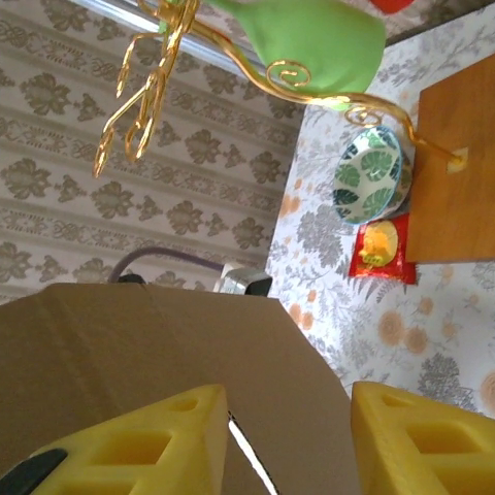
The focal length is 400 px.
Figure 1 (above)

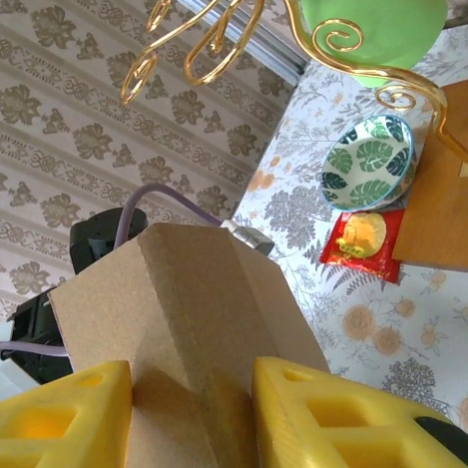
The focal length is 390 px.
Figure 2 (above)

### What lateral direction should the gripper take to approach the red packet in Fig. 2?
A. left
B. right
B

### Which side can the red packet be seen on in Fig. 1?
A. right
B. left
A

